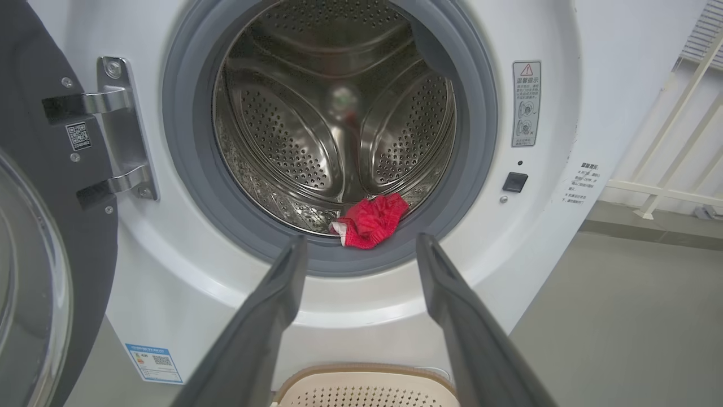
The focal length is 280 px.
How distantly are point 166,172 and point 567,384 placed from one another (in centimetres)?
87.5

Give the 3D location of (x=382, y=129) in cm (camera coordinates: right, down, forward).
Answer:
(4.4, -20.0, 61.7)

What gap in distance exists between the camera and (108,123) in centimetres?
25.1

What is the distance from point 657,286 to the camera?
1.001 m

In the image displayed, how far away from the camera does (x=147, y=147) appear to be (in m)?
0.272

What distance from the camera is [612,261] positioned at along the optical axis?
3.656ft

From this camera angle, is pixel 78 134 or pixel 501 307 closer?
pixel 78 134

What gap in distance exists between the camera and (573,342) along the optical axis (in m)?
0.725

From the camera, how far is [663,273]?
3.546ft

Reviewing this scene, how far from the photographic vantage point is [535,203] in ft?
1.027

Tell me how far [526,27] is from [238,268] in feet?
1.319

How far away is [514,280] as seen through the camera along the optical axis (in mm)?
363

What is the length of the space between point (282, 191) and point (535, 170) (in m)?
0.532

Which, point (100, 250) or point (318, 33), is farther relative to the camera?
point (318, 33)

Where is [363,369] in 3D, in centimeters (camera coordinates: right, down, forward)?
(0.1, 24.1, 43.9)

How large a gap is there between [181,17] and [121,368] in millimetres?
613

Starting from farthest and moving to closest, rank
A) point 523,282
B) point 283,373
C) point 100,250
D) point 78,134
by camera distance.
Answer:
1. point 283,373
2. point 523,282
3. point 100,250
4. point 78,134

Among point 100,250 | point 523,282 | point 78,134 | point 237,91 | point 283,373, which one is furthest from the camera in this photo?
point 237,91

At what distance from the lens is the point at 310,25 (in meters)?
0.513

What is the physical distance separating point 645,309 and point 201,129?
1333mm

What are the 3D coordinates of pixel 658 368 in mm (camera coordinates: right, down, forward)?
(785, 397, 682)

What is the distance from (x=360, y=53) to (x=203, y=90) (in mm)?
372

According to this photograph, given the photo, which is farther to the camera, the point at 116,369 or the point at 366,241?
the point at 116,369
